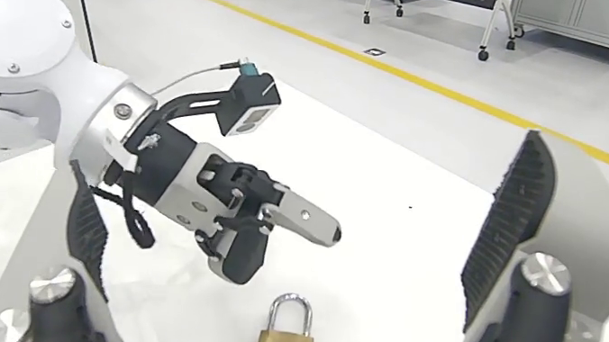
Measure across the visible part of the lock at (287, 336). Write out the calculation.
True size ≈ 4.4 cm
Edge pixels: (260, 333), (313, 340)
Size in pixels = √((313 − 260)² + (340 − 333)²) = 53 px
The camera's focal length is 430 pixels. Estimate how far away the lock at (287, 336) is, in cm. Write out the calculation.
Depth = focal length × true size / size in pixels = 430 × 4.4 / 53 = 35.7 cm
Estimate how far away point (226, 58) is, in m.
2.850
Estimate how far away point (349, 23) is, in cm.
346.1
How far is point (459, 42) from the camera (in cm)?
307.6
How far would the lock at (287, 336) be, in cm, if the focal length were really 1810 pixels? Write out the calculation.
Depth = focal length × true size / size in pixels = 1810 × 4.4 / 53 = 150.3 cm
